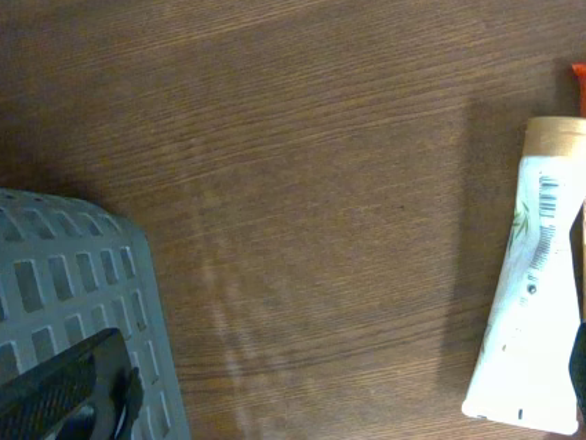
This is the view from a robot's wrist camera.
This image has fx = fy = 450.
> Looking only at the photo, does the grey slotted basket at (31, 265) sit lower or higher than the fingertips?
Higher.
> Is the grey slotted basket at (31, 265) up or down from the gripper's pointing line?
down
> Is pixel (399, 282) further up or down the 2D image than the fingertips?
Up.
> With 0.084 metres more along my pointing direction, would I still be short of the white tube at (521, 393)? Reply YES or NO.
YES.
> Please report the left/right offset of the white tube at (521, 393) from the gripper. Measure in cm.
right 11.7
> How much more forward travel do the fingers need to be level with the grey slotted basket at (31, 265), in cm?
11.0
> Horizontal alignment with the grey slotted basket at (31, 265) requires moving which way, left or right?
left
